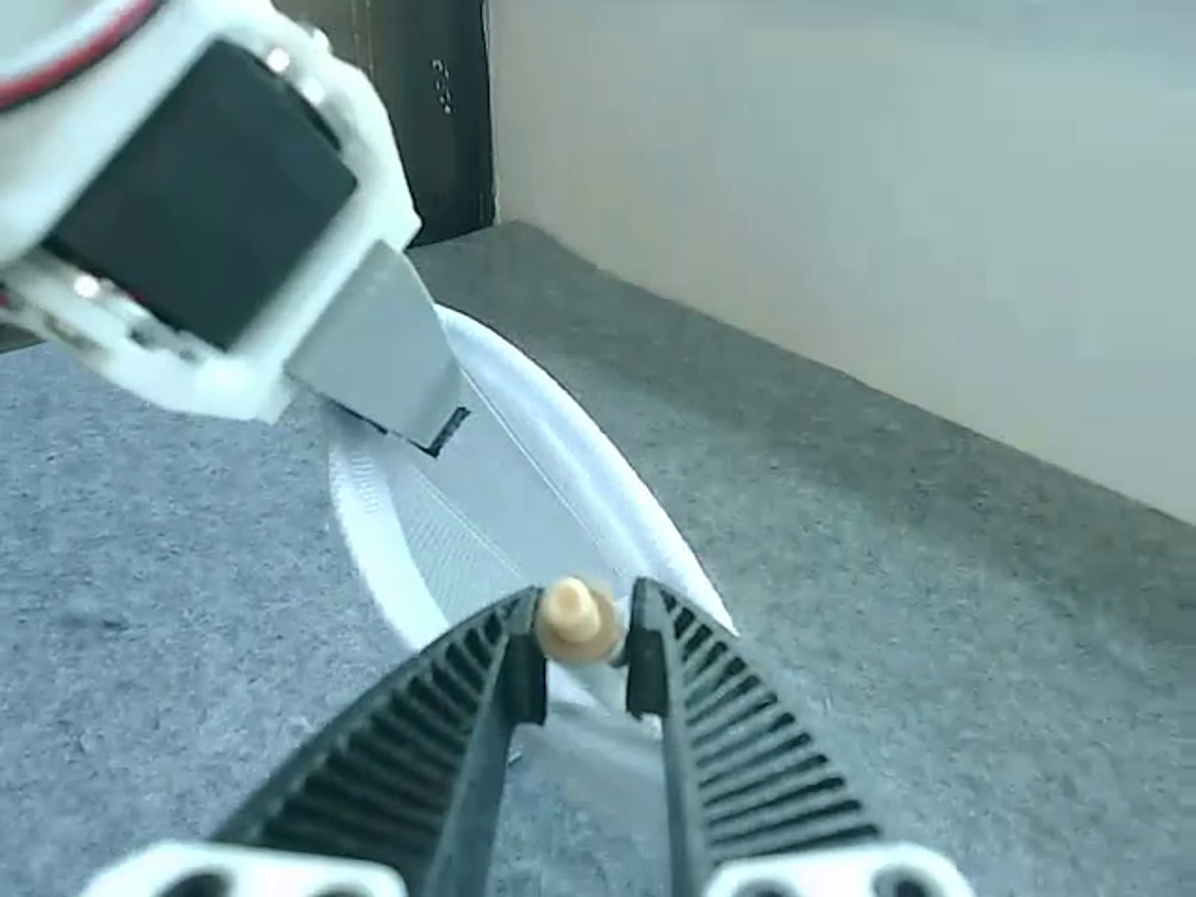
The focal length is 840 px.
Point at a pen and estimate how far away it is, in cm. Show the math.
Pixel: (574, 617)
Opposite edges: (580, 580), (580, 668)
Span in the image = 668 - 580 = 88 px
Real span ≈ 1.2 cm
Depth = focal length × real span / span in the image = 840 × 1.2 / 88 = 11.5 cm
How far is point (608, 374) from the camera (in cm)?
53.8
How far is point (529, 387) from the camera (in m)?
0.154
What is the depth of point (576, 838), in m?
0.278
